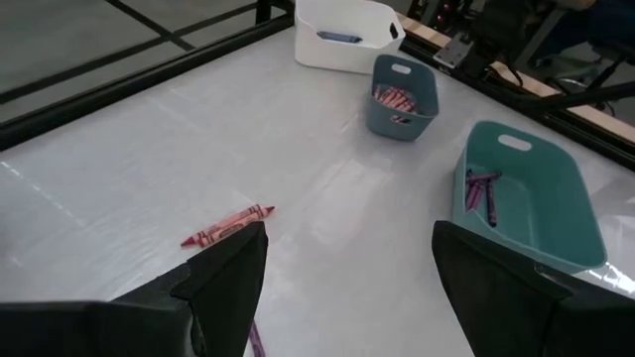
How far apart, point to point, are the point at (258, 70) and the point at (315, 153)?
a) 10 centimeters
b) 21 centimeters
b) 21 centimeters
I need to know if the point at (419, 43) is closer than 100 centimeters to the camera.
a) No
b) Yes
b) Yes
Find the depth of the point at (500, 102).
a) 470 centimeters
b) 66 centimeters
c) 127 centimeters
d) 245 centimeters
b) 66 centimeters
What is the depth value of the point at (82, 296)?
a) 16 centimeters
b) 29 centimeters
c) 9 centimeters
b) 29 centimeters
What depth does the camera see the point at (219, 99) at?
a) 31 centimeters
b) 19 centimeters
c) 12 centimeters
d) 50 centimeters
d) 50 centimeters
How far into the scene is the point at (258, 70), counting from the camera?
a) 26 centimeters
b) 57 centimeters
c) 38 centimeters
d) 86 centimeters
b) 57 centimeters
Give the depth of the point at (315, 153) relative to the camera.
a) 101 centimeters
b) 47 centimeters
b) 47 centimeters
